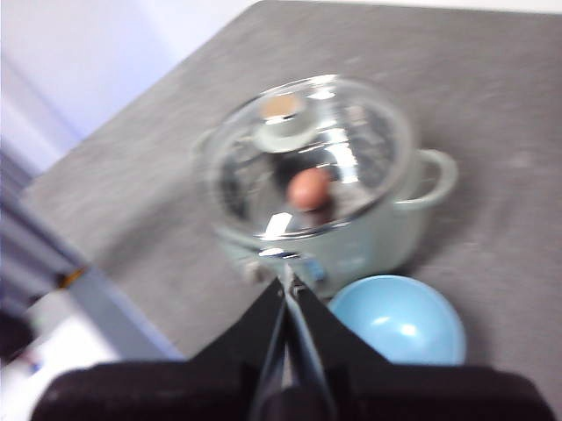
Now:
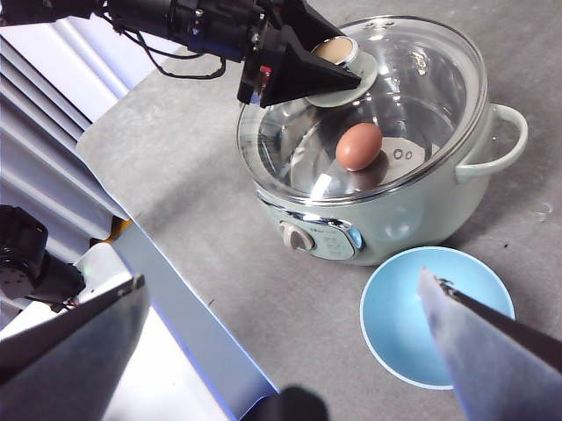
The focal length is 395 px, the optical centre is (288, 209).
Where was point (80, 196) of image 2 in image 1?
[17, 252]
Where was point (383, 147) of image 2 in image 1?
[329, 190]
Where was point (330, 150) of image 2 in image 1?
[282, 193]
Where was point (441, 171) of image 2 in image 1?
[382, 206]
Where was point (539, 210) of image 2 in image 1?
[470, 241]
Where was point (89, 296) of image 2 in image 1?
[37, 351]
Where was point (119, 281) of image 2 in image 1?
[71, 332]
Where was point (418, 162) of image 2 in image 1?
[363, 202]
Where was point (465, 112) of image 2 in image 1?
[399, 156]
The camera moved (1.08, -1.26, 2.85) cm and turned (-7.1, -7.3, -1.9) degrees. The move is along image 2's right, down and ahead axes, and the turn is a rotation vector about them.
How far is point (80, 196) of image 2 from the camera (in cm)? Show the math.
Match in image 1: (17, 252)
Lens distortion: small
Corrected for the turn = (17, 252) rotated by (7.1, 7.3, 1.9) degrees = (86, 194)
Shift in x = 86 - 80 = 6 px, too small to triangulate
Estimated depth ~ 160.7 cm
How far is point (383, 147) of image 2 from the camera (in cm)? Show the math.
Match in image 1: (329, 190)
Lens distortion: small
Corrected for the turn = (329, 190) rotated by (7.1, 7.3, 1.9) degrees = (383, 142)
Shift in y = 142 - 147 = -5 px, too small to triangulate
Estimated depth ~ 48.3 cm
